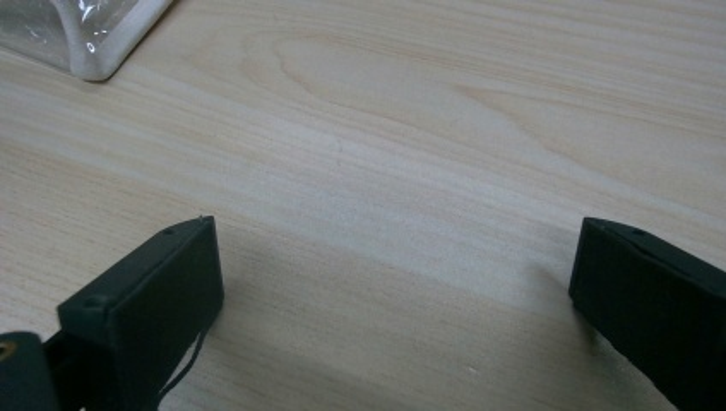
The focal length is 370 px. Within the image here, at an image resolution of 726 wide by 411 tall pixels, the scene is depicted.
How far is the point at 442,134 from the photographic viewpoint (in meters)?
0.124

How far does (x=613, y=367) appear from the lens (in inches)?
3.59

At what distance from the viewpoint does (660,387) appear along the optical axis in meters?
0.066

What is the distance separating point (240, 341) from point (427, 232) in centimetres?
5.8

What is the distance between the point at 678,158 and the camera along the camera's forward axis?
120 millimetres

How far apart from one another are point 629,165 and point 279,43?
13.0 cm

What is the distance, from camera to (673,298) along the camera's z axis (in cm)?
6.3

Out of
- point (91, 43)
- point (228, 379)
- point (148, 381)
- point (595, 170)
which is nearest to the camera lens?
point (148, 381)

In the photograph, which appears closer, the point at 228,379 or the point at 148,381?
the point at 148,381

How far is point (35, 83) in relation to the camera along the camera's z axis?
13.4 centimetres

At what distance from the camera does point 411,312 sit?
9.7cm

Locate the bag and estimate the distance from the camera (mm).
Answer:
(95, 40), 138 mm

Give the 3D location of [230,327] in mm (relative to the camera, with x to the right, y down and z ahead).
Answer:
(-34, 32, 95)

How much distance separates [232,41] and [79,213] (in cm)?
8.1

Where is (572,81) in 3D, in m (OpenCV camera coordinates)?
(0.077, -0.045, 0.135)

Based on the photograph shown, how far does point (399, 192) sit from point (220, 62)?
0.280ft

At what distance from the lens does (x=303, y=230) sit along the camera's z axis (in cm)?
10.8

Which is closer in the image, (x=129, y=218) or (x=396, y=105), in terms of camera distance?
(x=129, y=218)
